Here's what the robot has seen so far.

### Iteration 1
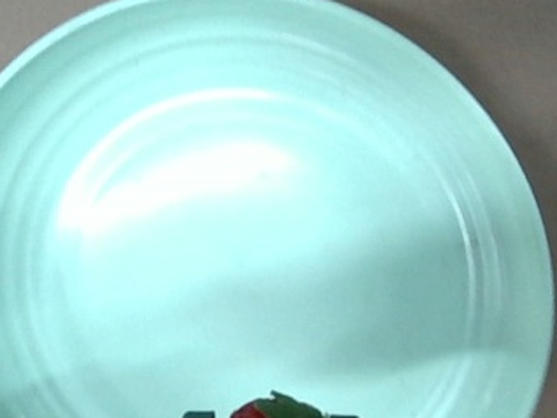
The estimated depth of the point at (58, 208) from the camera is 23.1 cm.
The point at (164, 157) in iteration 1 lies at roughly 22.4 cm from the camera.

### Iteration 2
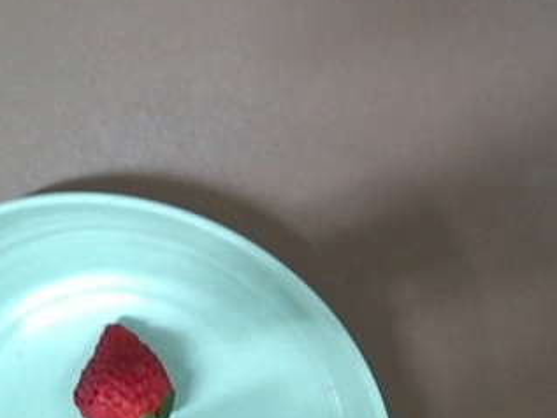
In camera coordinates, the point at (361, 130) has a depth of 22.7 cm.
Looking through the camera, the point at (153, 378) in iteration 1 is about 23.8 cm away.
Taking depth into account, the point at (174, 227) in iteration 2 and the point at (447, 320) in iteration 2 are 9.9 cm apart.
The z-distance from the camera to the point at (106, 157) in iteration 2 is 23.8 cm.
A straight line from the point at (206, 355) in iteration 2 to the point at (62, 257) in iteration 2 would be 6.0 cm long.
